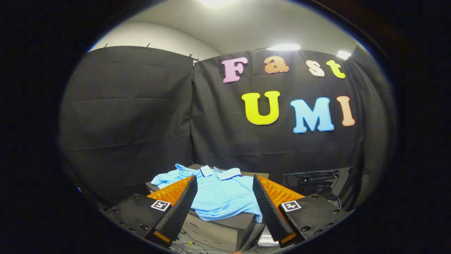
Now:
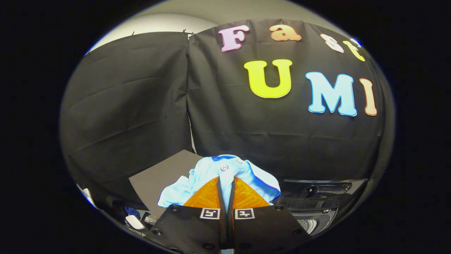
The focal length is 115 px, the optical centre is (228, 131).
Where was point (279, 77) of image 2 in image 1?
[270, 107]
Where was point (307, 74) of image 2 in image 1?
[291, 102]
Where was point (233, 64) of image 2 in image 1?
[232, 95]
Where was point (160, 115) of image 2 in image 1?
[165, 134]
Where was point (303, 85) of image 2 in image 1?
[288, 111]
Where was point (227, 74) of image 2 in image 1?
[227, 104]
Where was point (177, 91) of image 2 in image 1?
[182, 115]
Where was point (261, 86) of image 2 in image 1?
[255, 115]
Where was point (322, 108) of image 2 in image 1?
[304, 128]
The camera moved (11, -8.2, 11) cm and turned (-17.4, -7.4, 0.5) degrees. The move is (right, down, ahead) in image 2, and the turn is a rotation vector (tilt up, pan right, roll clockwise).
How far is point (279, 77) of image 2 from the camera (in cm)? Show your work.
Match in image 1: (270, 107)
Lens distortion: too large to triangulate
Depth by eye ≈ 61.2 cm
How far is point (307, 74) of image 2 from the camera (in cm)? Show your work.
Match in image 1: (291, 102)
Lens distortion: too large to triangulate
Depth by eye ≈ 50.5 cm
